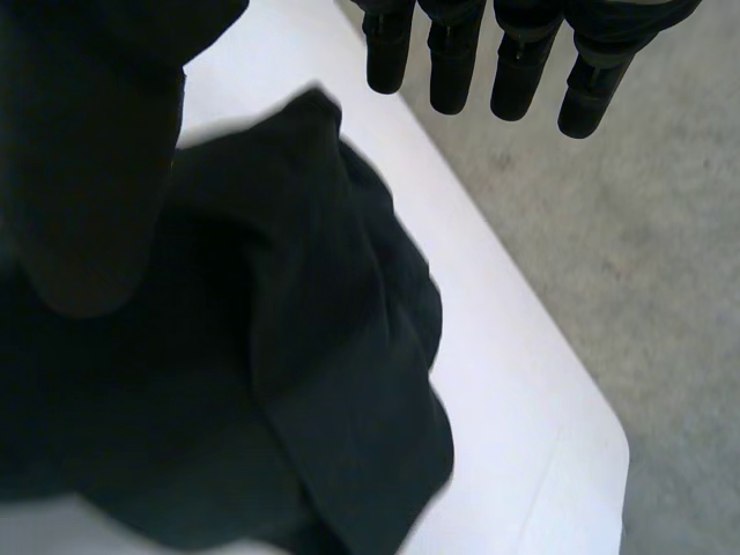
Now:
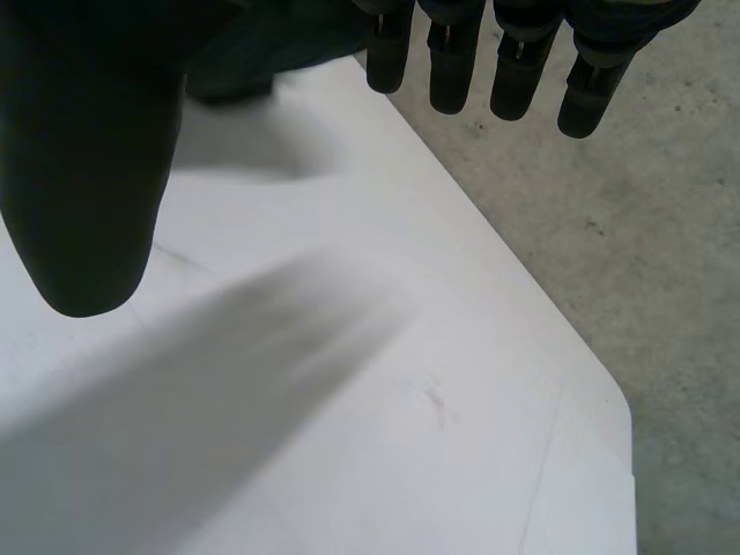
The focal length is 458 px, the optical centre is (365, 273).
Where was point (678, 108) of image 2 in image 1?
[706, 163]
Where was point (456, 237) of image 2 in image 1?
[472, 271]
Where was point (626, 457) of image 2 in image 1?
[617, 499]
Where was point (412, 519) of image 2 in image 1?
out of view
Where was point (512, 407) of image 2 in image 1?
[507, 451]
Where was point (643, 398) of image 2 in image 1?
[644, 438]
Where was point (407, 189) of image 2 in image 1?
[428, 221]
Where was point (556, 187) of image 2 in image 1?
[577, 227]
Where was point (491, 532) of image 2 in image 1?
out of view
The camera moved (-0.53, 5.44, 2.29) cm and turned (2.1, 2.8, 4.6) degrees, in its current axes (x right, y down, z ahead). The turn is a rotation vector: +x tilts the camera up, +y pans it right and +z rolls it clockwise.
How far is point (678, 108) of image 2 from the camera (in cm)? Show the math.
Same point in image 1: (706, 163)
Lens distortion: small
Without the rotation = (706, 163) rotated by (-2.1, -2.8, -4.6) degrees = (661, 159)
Parallax in y = 159 - 108 = 51 px
Pixels from centre = 159 - 273 = -114 px
Depth = (focal length * move down - pixels from centre * move ahead) / parallax = (458 * 5.44 - (-114) * 2.29) / 51 = (2491.52 - (-261.06)) / 51 = 2752.58 / 51 = 54.0 cm
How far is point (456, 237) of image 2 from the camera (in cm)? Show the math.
Same point in image 1: (472, 271)
Lens distortion: small
Without the rotation = (472, 271) rotated by (-2.1, -2.8, -4.6) degrees = (449, 280)
Parallax in y = 280 - 237 = 43 px
Pixels from centre = 280 - 273 = 7 px
Depth = (focal length * move down - pixels from centre * move ahead) / parallax = (458 * 5.44 - 7 * 2.29) / 43 = (2491.52 - 16.03) / 43 = 2475.49 / 43 = 57.6 cm
